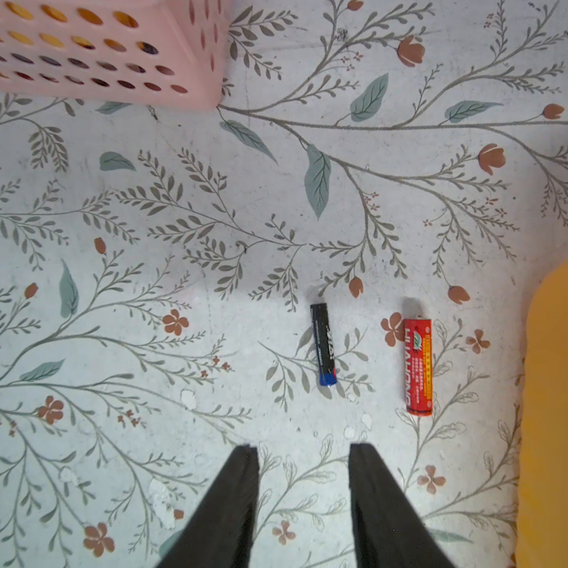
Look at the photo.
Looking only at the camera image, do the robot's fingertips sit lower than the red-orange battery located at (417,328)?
Yes.

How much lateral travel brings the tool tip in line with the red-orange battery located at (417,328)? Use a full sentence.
To line the gripper up with the red-orange battery located at (417,328), it needs to move 5.6 centimeters right.

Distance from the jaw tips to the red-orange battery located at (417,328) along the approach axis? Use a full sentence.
The approach-axis offset between the TCP and the red-orange battery located at (417,328) is 7.9 centimeters.

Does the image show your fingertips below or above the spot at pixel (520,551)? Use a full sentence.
In the image, the fingertips are above the spot at pixel (520,551).

